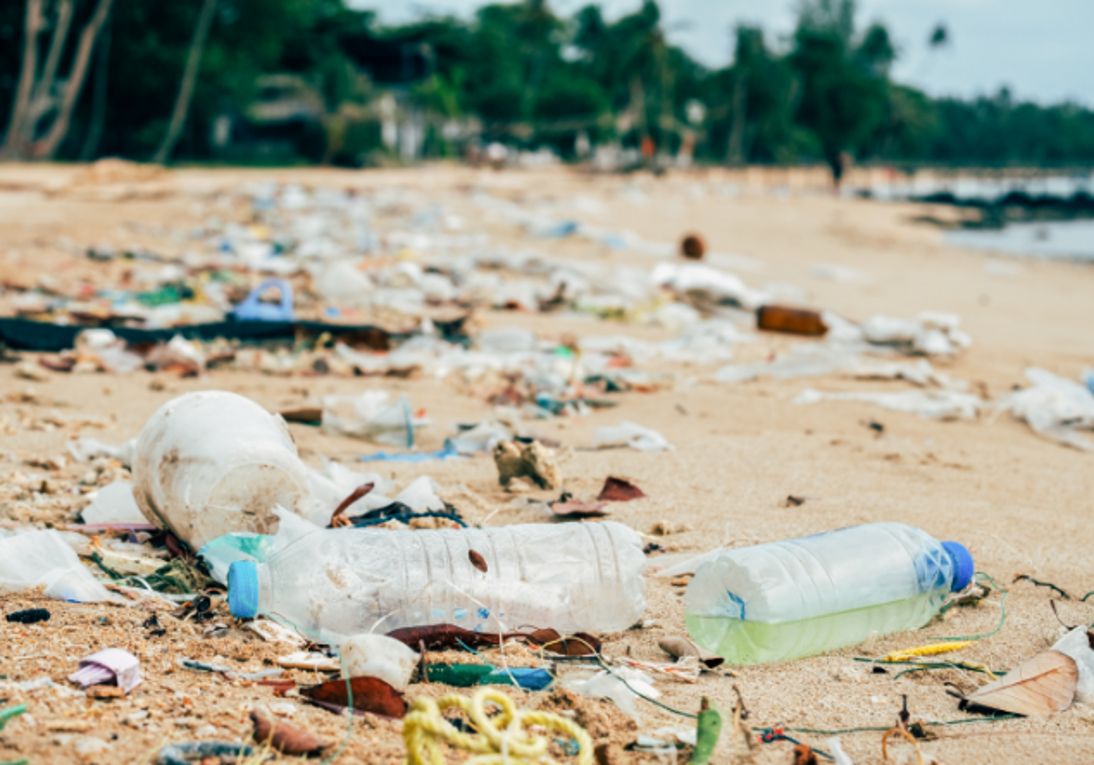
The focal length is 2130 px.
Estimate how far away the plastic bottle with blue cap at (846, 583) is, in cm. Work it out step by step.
Opposite edges: (685, 619), (973, 563)
True span ≈ 16.5 cm
Span in the image = sqrt((973 - 685)^2 + (619 - 563)^2) = 293 px
Distance from the camera = focal length * true span / span in the image = 2130 * 16.5 / 293 = 119.9 cm
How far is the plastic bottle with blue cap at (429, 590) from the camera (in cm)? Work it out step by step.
Opposite edges: (258, 583), (645, 583)
True span ≈ 21.5 cm
Span in the image = 645 - 258 = 387 px
Distance from the camera = focal length * true span / span in the image = 2130 * 21.5 / 387 = 118.3 cm
